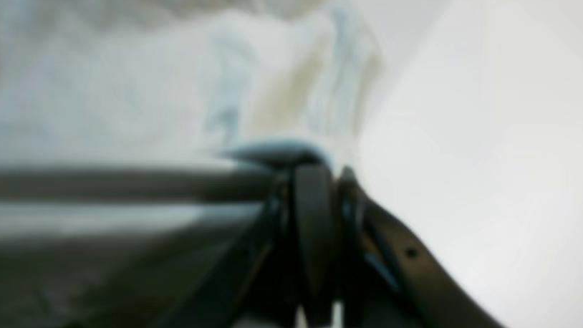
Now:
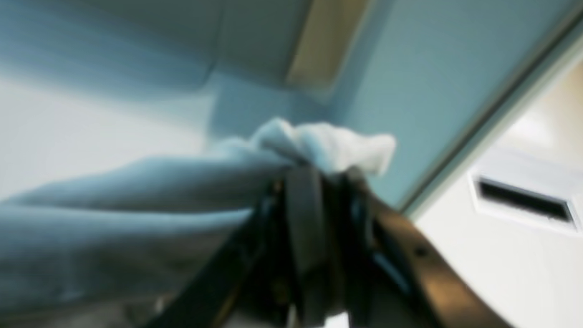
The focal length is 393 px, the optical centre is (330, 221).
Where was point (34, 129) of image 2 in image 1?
out of view
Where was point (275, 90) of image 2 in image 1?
out of view
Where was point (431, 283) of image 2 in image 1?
on the gripper
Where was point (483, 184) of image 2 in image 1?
out of view
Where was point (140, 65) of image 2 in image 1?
out of view
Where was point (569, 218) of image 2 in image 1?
out of view
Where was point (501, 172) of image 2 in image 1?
out of view
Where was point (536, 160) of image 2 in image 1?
out of view
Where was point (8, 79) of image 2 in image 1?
out of view
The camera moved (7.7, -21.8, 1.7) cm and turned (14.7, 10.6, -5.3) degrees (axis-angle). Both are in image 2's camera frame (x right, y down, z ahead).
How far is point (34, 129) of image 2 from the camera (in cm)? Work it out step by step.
Same point in image 1: out of view, so can't triangulate
Depth by eye ≈ 40.1 cm
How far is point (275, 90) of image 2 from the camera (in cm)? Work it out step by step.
Same point in image 1: out of view, so can't triangulate
Depth by eye ≈ 57.0 cm
